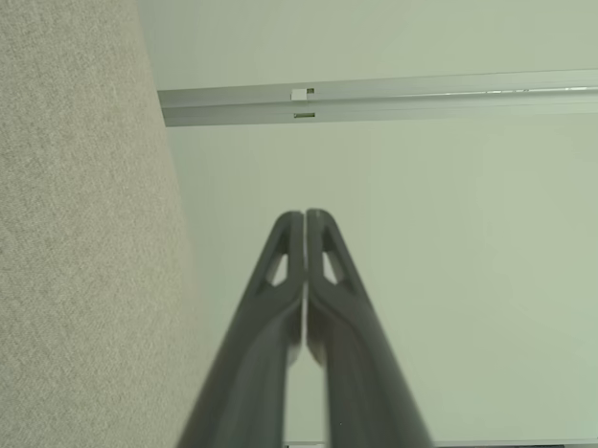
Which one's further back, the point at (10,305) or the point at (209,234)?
The point at (209,234).

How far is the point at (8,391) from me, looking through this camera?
8.3 inches.

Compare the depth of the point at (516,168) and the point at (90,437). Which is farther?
The point at (516,168).

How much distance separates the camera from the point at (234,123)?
30.3 inches.

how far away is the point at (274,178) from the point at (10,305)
25.0 inches.

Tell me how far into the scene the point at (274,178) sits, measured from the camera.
32.6 inches.

